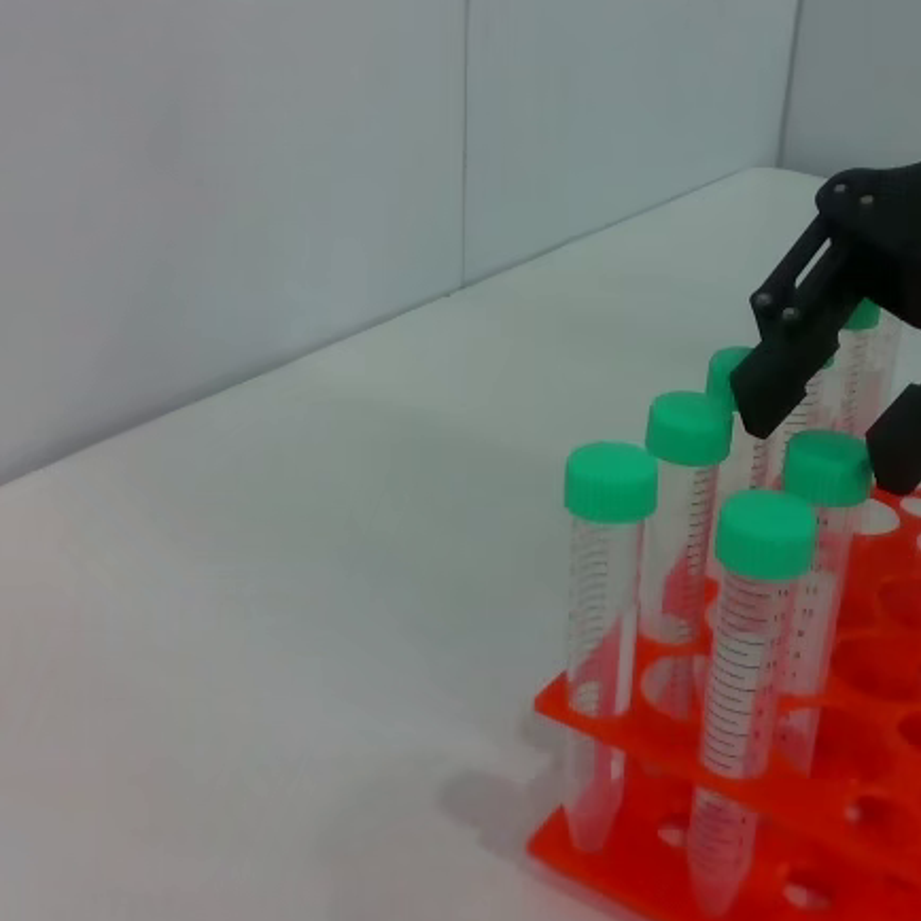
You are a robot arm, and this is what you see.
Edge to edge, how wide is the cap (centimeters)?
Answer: 2.0
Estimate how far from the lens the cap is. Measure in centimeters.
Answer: 30.0
